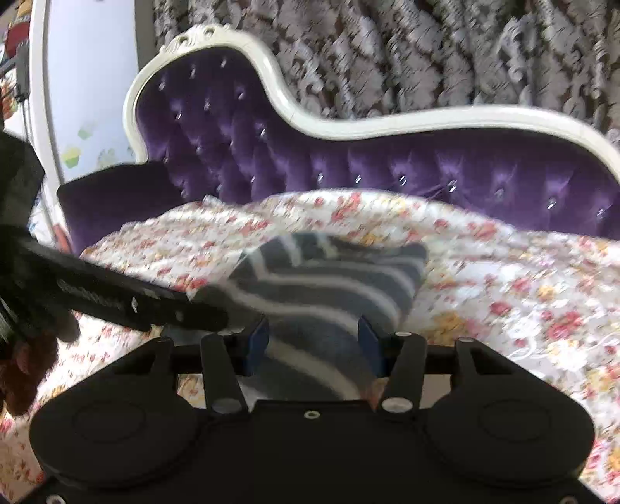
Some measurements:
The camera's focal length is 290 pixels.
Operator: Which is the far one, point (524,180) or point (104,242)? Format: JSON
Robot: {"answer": "point (104,242)"}
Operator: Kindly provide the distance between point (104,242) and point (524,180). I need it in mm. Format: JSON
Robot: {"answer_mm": 881}
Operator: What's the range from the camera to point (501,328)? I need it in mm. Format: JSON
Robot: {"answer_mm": 213}
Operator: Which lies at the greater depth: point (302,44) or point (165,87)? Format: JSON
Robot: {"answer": "point (165,87)"}
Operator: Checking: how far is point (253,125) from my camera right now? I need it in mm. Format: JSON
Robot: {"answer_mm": 660}
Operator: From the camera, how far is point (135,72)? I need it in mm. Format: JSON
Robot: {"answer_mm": 703}
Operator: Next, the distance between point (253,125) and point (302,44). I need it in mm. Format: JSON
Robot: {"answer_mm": 236}
